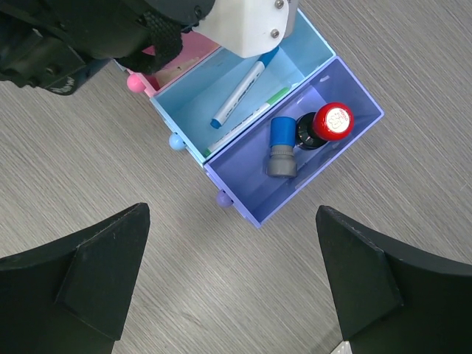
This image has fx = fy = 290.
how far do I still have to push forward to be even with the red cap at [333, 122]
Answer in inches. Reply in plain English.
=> Along the gripper's pointing direction, the red cap at [333, 122] lies ahead of the fingertips by 5.0 inches.
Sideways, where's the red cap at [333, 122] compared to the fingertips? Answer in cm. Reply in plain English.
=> The lateral move that lines the hand up with the red cap at [333, 122] is 9.1 centimeters right.
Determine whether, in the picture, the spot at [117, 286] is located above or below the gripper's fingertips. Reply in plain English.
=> In the picture, the spot at [117, 286] is below the gripper's fingertips.
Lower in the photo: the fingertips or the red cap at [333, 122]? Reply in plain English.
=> The fingertips are lower in the photo.
